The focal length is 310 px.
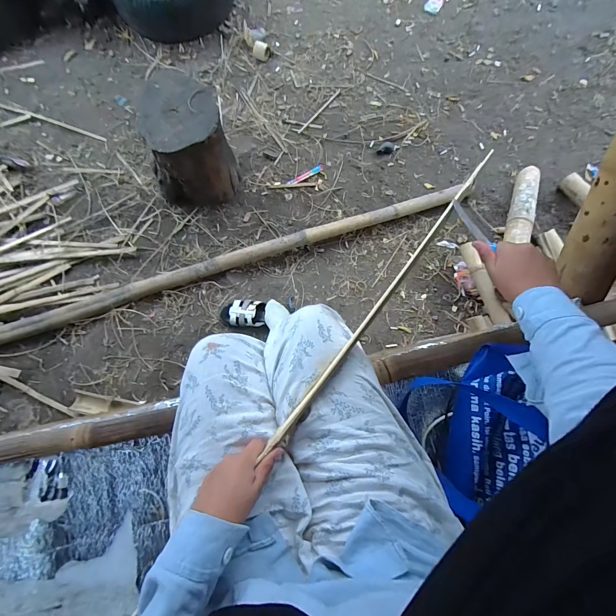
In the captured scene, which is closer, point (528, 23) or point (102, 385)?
point (102, 385)

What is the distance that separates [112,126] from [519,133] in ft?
5.759

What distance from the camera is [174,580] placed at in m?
0.311

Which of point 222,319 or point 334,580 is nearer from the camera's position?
point 334,580

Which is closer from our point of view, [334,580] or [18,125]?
[334,580]

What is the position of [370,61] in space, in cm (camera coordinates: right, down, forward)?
(28.4, -111.3, 140.0)

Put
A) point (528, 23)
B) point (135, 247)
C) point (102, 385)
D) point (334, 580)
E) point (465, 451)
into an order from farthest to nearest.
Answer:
1. point (528, 23)
2. point (135, 247)
3. point (102, 385)
4. point (465, 451)
5. point (334, 580)

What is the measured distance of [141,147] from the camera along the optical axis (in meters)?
1.349

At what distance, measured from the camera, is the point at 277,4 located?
4.862 ft

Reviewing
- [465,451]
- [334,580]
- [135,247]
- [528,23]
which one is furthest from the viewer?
[528,23]

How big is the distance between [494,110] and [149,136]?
136.5 cm

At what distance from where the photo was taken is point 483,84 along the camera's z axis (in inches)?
52.24

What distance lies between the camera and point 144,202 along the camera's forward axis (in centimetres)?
127.7

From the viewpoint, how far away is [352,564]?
368mm

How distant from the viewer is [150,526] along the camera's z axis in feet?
1.716

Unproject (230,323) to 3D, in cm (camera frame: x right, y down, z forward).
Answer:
(-27.5, 5.4, 110.1)

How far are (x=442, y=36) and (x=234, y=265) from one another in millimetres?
1380

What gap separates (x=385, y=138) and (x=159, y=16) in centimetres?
113.7

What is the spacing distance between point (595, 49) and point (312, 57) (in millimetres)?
1162

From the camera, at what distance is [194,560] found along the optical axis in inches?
12.53

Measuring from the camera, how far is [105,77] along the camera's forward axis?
1.452 meters

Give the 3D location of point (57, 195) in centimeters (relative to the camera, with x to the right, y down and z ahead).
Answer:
(-101.9, -45.7, 126.2)

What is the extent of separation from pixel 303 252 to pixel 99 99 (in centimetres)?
120.5
